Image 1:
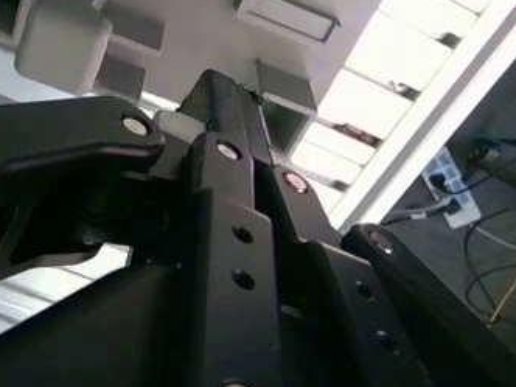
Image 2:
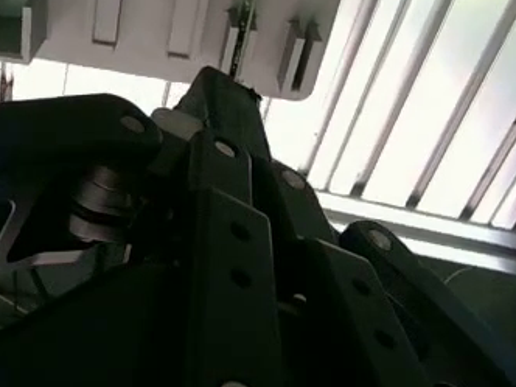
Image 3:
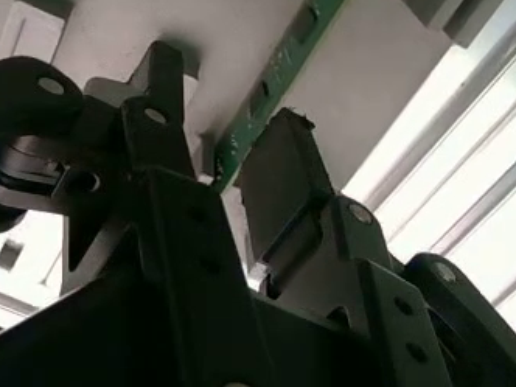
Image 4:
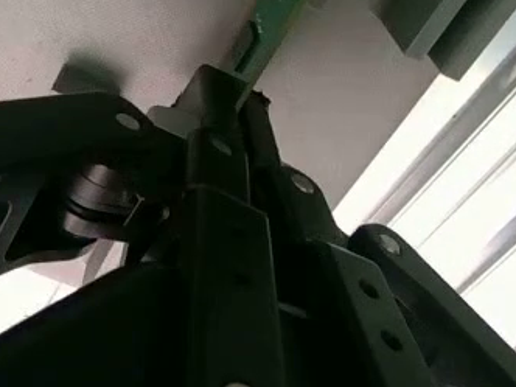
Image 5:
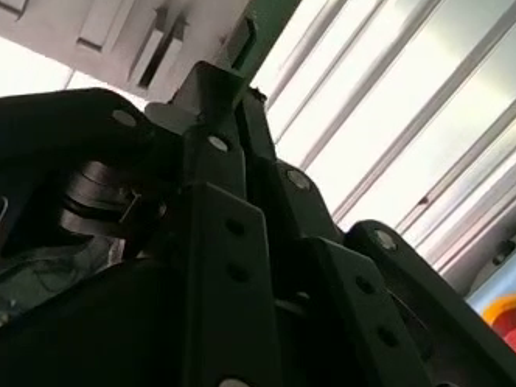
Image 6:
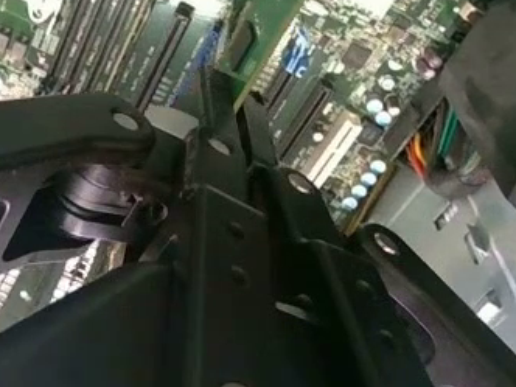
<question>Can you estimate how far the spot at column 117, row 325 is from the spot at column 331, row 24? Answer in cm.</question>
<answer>That's roughly 25.3 centimeters.</answer>
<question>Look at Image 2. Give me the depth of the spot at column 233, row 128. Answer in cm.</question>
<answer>14.2 centimeters or so.</answer>
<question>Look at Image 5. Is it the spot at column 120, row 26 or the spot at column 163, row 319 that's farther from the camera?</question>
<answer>The spot at column 120, row 26, I'd say.</answer>
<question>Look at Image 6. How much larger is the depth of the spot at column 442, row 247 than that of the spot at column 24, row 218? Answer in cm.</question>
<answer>Something like 18.2 centimeters.</answer>
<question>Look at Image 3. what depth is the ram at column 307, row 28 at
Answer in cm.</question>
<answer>The ram at column 307, row 28 sits about 18.9 centimeters away.</answer>
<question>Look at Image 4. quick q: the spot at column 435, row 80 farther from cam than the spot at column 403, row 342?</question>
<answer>Yes.</answer>
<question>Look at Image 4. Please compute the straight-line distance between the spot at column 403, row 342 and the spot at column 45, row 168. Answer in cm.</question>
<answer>Close to 5.8 centimeters.</answer>
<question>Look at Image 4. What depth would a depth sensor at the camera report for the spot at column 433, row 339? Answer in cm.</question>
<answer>11.1 centimeters from the camera.</answer>
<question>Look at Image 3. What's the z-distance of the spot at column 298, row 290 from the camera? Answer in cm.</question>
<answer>Its depth is about 11.9 centimeters.</answer>
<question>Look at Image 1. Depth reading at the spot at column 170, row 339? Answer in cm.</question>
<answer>About 7.8 centimeters from the camera.</answer>
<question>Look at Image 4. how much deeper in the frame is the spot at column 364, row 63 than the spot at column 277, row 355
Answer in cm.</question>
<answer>Around 8.7 centimeters, I think.</answer>
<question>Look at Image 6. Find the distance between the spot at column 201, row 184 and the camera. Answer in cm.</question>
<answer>I'd say 10.7 centimeters.</answer>
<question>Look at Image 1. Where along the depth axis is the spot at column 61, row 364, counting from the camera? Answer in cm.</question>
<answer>Estimated at 6.7 centimeters.</answer>
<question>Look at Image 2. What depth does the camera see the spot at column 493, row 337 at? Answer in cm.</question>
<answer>Depth: 11.1 centimeters.</answer>
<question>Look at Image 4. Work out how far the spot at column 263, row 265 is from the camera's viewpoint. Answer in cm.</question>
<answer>About 8.9 centimeters from the camera.</answer>
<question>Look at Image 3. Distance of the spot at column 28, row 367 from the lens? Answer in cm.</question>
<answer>The camera is 6.4 centimeters from the spot at column 28, row 367.</answer>
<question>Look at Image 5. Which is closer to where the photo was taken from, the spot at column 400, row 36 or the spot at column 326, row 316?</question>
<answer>Should be the spot at column 326, row 316.</answer>
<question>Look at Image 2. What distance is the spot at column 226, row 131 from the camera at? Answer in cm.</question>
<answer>I'd say 13.9 centimeters.</answer>
